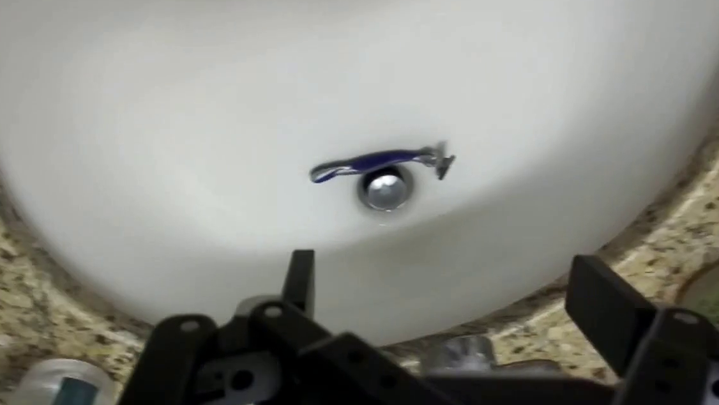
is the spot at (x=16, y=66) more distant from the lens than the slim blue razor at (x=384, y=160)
No.
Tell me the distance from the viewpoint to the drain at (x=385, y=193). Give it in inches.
Approximately 17.4 inches.
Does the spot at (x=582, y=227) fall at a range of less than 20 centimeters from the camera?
No.
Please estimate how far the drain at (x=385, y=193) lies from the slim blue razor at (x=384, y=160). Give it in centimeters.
About 4.0 centimeters.
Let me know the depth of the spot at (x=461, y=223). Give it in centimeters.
Its depth is about 46.5 centimeters.
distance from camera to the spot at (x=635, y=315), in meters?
Maybe 0.126 meters.
